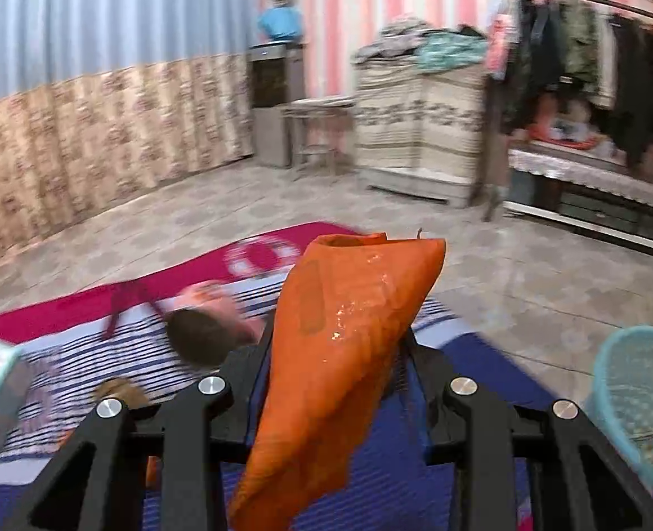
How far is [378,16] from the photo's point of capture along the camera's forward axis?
197.7 centimetres

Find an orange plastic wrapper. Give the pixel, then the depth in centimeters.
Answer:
[336, 356], 7.9 centimeters

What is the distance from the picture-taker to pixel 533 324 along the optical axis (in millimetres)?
1051

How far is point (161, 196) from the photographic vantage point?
2240 millimetres

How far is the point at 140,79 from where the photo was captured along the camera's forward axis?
1891 millimetres

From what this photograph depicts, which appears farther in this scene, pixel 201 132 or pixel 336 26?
pixel 201 132

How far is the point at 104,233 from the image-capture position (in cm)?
175.0

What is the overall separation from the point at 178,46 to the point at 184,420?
106.88 inches

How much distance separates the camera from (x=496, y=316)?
1107mm

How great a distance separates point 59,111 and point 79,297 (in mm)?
1981

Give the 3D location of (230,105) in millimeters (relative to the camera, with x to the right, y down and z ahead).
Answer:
(-794, -1287, 2550)

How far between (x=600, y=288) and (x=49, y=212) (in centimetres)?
301.6

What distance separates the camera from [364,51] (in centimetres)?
170.8

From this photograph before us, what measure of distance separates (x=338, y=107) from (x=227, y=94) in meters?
0.952

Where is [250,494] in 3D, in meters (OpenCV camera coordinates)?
(-0.017, 0.051, 0.063)

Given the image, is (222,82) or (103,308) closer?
(103,308)

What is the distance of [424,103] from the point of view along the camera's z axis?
5.596ft

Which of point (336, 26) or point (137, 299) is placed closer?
point (137, 299)
